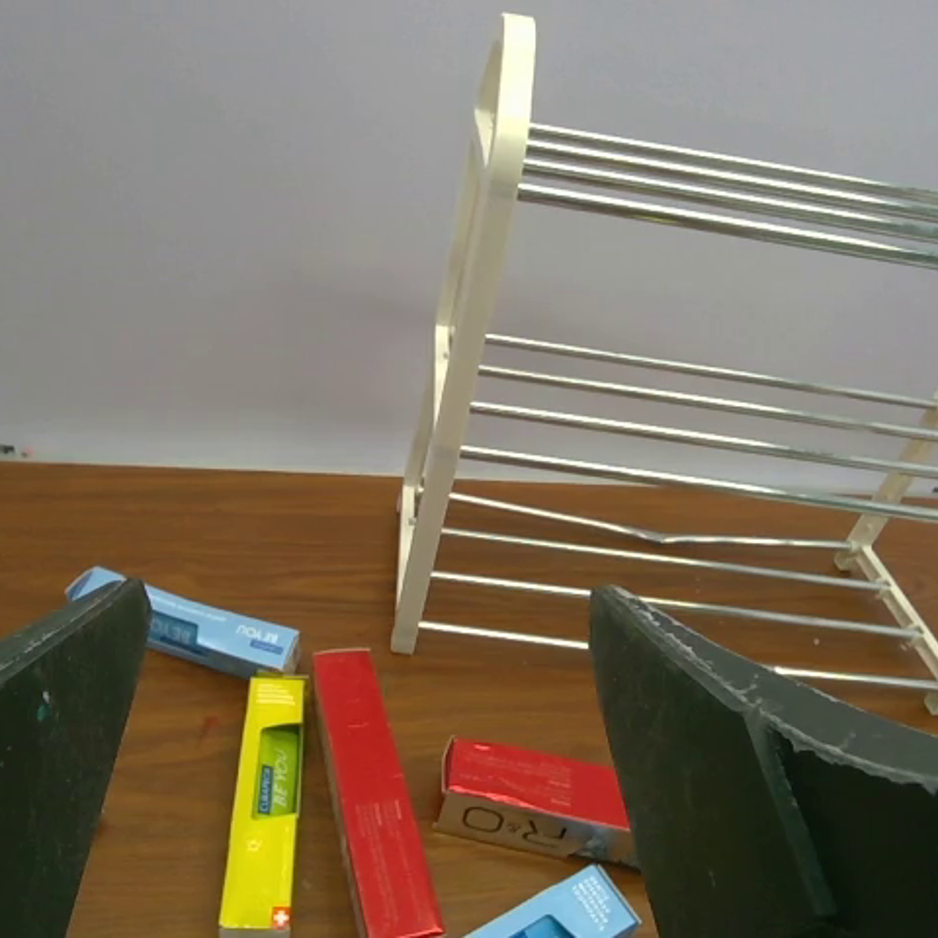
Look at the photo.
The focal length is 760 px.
Looking from the gripper camera, is the blue box at pixel (231, 643) or the yellow box at pixel (262, 821) the one closer to the fingertips?
the yellow box
Where the blue box at pixel (231, 643) currently is, that's where the red toothpaste box at pixel (383, 854) should go; what's the move in the camera's left/right, up/down and forward/back directions? In cm, please. No need to be exact.
11 centimetres to the left / 9 centimetres up / 11 centimetres forward
